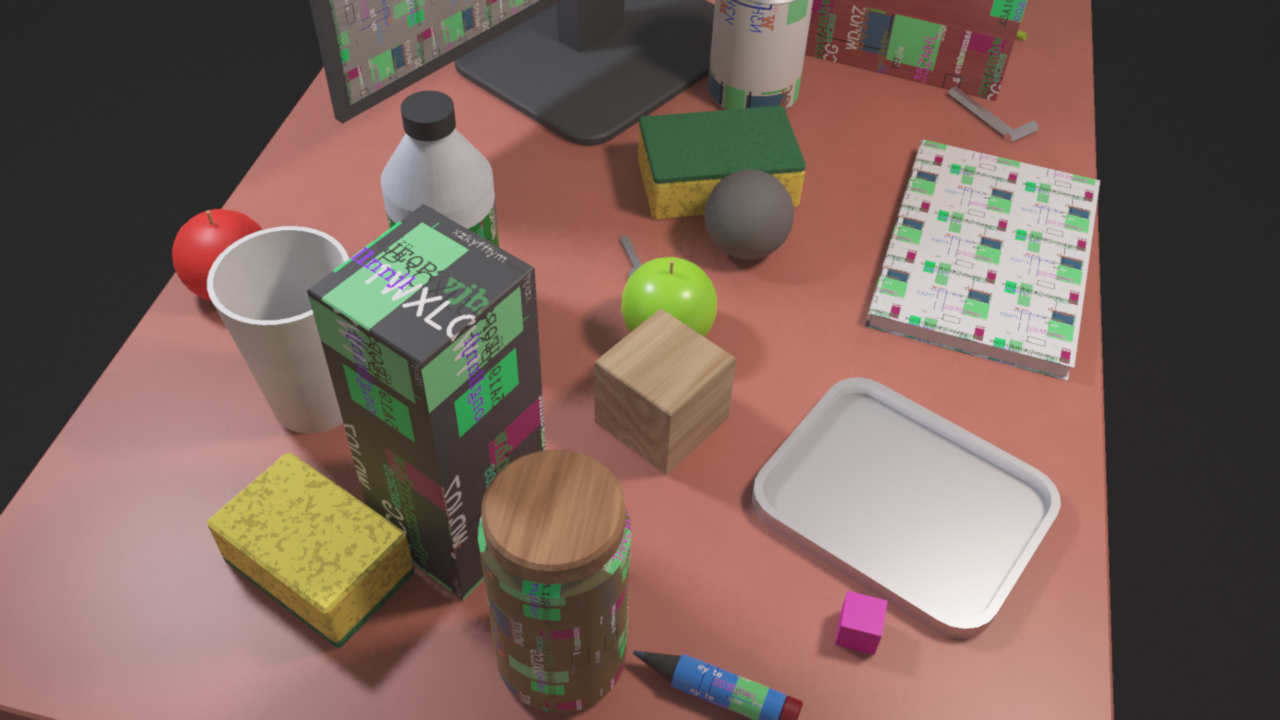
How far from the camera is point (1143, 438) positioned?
1851mm

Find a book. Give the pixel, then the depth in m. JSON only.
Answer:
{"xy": [989, 259], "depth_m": 0.804}

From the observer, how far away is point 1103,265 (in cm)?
211.1

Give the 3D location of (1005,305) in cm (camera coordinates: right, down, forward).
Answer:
(24.6, -3.7, 77.5)

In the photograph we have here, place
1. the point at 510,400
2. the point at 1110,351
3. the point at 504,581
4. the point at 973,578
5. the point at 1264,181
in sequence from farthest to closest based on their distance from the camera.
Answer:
1. the point at 1264,181
2. the point at 1110,351
3. the point at 973,578
4. the point at 510,400
5. the point at 504,581

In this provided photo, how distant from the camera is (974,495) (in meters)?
0.69

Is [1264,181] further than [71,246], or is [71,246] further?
[1264,181]

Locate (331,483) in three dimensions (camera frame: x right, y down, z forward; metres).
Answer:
(-0.170, 0.068, 0.635)

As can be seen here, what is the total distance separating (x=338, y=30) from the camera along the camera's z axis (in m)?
0.74

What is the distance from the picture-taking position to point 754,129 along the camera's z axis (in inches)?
33.47

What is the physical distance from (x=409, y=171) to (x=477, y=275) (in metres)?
0.17

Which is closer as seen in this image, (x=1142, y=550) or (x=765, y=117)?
(x=765, y=117)

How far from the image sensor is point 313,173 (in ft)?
2.84

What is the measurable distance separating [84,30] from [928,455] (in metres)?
2.41

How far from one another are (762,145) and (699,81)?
5.68 inches

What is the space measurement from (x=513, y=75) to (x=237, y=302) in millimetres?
359

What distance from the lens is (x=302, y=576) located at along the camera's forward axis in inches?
23.48

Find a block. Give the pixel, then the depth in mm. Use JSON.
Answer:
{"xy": [663, 390], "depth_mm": 660}

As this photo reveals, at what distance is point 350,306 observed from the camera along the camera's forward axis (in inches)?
19.78
